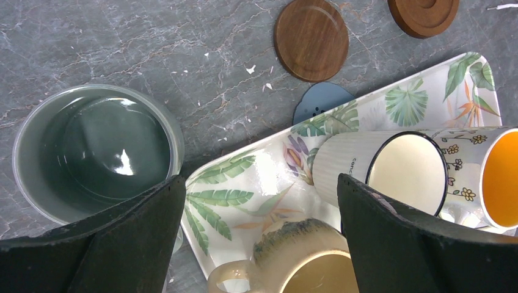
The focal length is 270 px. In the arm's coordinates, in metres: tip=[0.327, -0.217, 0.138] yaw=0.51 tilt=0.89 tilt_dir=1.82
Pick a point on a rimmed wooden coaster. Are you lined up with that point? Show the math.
Rimmed wooden coaster: at (310, 32)
Where the gripper would land if it went straight down: (224, 162)
Offset right in the picture ≈ 0.094 m
Offset up in the picture ≈ 0.137 m
Picture right, in the arm's axes = (cos(yaw), sin(yaw)) = (cos(0.51), sin(0.51)) = (0.873, 0.488)
Picture up, in the arm's axes = (-sin(yaw), cos(yaw)) = (-0.488, 0.873)
Move = offset right · picture right + offset up · picture up = 0.094 · (0.873, 0.488) + 0.137 · (-0.488, 0.873) = (0.015, 0.165) m
New position = tip + move = (0.327, -0.217) + (0.015, 0.165) = (0.342, -0.052) m
Distance to move = √(0.015² + 0.165²) = 0.166 m
Lined up (within 0.02 m)? 0.166 ≥ 0.02, so no
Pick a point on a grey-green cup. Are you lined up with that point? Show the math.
Grey-green cup: at (98, 149)
Where the gripper would land if it went straight down: (224, 162)
Offset right in the picture ≈ -0.110 m
Offset up in the picture ≈ 0.014 m
Picture right, in the arm's axes = (cos(yaw), sin(yaw)) = (cos(0.51), sin(0.51)) = (0.873, 0.488)
Picture up, in the arm's axes = (-sin(yaw), cos(yaw)) = (-0.488, 0.873)
Move = offset right · picture right + offset up · picture up = -0.110 · (0.873, 0.488) + 0.014 · (-0.488, 0.873) = (-0.103, -0.041) m
New position = tip + move = (0.327, -0.217) + (-0.103, -0.041) = (0.224, -0.258) m
Distance to move = √((-0.103)² + (-0.041)²) = 0.111 m
Lined up (within 0.02 m)? 0.111 ≥ 0.02, so no
